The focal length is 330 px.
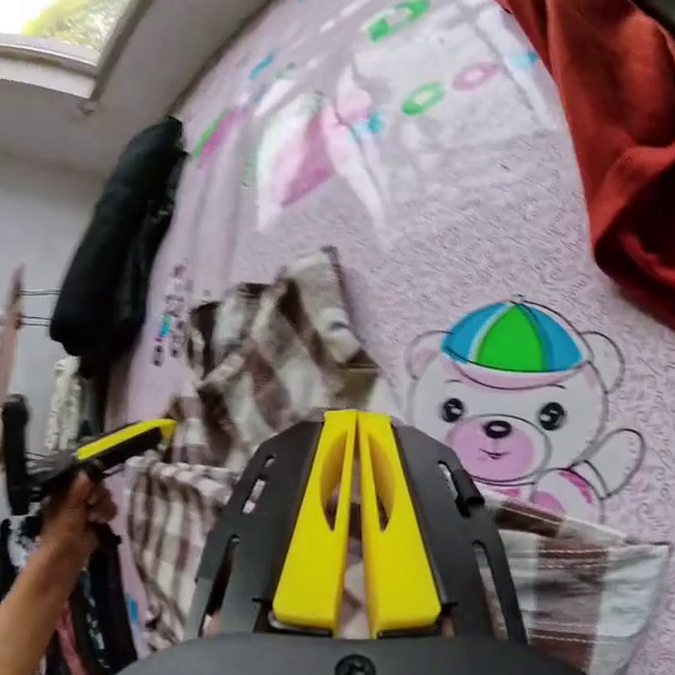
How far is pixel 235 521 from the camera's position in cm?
6.9

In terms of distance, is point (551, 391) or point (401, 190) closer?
point (551, 391)

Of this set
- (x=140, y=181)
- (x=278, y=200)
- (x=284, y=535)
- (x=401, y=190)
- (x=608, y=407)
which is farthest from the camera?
(x=140, y=181)

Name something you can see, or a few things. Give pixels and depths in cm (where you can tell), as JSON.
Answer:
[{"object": "shirt", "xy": [261, 365], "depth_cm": 22.9}, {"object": "red garment", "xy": [657, 126]}]

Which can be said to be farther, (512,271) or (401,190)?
(401,190)

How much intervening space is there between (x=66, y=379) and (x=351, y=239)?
3.180 feet

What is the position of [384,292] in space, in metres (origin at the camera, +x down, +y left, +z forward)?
(-0.029, -0.030, 0.213)

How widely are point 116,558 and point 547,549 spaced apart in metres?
0.820

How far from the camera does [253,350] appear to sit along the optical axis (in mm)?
235

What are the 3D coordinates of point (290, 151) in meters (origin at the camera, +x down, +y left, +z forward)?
(-0.214, 0.053, 0.357)

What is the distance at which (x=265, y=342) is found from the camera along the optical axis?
0.750 ft

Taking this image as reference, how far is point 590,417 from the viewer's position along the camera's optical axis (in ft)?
0.384

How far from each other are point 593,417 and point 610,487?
32mm

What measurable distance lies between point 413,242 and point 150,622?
1.909 feet

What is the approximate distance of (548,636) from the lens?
75 mm

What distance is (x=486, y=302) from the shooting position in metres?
0.166

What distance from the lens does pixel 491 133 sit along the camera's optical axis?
191 millimetres

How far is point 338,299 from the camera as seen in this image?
203 mm
